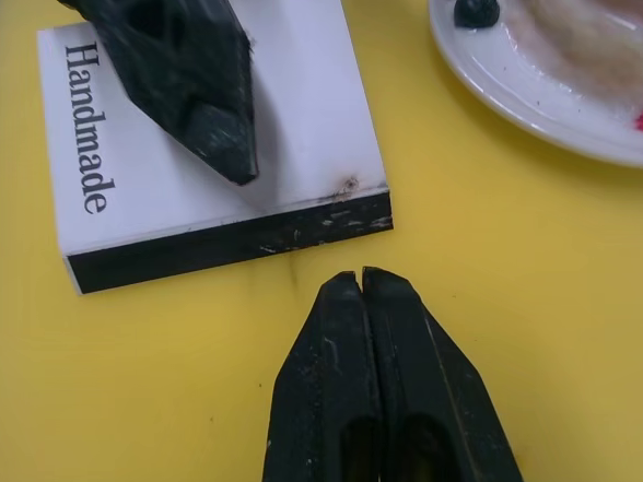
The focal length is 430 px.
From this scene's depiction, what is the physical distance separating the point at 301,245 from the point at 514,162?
0.074 m

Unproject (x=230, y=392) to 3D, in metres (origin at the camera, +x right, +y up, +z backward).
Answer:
(-0.023, -0.038, -0.106)

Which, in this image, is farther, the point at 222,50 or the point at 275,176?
the point at 275,176

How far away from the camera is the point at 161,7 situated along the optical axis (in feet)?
0.274

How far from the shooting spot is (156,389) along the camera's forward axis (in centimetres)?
10.6

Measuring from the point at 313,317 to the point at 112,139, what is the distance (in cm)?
8.4

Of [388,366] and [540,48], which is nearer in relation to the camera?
[388,366]

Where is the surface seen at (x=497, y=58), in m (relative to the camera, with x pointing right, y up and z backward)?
(0.055, 0.057, -0.130)

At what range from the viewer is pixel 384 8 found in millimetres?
167

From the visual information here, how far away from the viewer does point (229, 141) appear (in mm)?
92

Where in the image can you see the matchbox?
[301,115]

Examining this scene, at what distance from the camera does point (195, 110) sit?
0.304ft

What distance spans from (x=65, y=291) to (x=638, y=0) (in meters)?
0.164

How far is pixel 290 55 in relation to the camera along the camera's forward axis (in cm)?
12.7

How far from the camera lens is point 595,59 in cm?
11.1

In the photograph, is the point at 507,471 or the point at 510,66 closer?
the point at 507,471

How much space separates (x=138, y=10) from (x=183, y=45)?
0.037ft

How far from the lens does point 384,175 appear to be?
12.0cm
